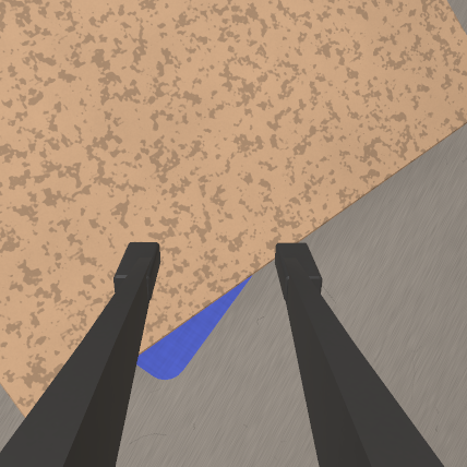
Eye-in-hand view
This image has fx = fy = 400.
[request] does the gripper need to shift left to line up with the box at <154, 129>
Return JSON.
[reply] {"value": true}
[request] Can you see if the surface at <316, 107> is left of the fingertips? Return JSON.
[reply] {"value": false}
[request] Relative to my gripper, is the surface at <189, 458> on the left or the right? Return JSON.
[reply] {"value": "left"}
